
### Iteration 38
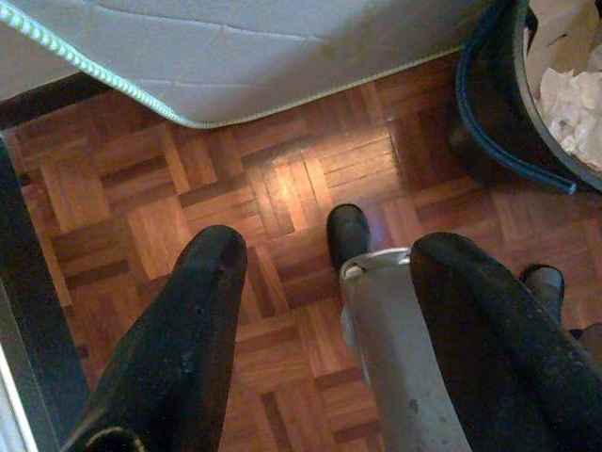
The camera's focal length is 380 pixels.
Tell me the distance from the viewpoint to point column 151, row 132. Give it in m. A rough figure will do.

0.66 meters

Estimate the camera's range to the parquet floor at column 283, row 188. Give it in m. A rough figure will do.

0.65 meters

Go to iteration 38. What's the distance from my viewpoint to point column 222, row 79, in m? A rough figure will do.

0.45 meters

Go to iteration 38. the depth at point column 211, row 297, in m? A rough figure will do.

0.07 meters


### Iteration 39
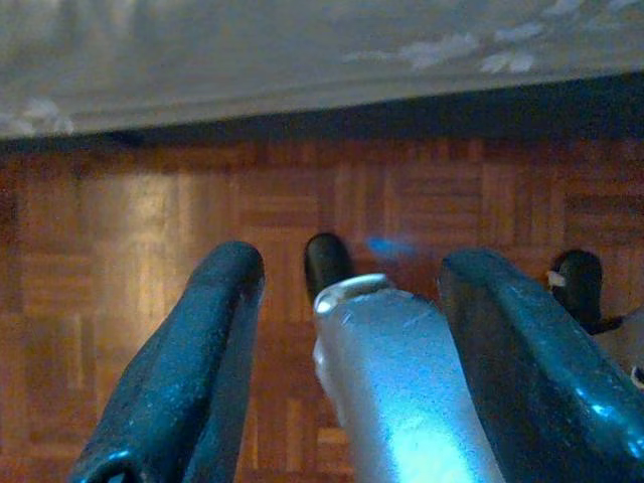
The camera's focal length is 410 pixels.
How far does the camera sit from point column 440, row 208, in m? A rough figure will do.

0.63 meters

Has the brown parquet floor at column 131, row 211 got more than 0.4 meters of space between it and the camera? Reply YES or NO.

YES

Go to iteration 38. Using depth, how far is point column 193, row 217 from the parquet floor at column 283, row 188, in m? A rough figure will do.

0.16 meters

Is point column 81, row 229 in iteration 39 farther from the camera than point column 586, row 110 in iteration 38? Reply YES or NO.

YES

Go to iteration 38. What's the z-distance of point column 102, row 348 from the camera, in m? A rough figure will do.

0.68 meters

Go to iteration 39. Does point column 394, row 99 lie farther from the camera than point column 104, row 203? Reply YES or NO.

NO

